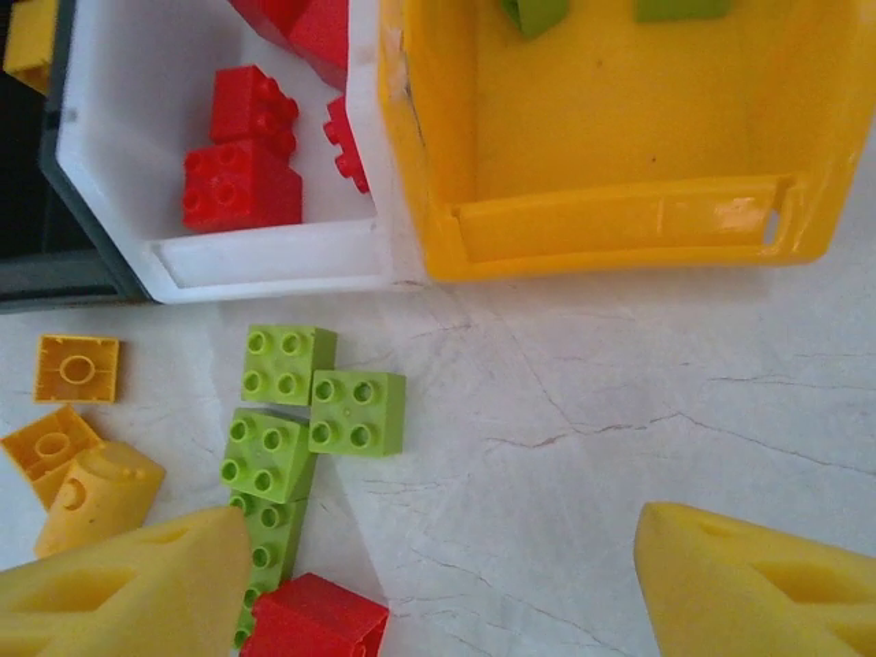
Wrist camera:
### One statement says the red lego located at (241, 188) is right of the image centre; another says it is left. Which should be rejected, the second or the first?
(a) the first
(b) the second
(a)

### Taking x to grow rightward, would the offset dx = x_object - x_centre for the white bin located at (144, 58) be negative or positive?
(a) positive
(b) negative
(b)

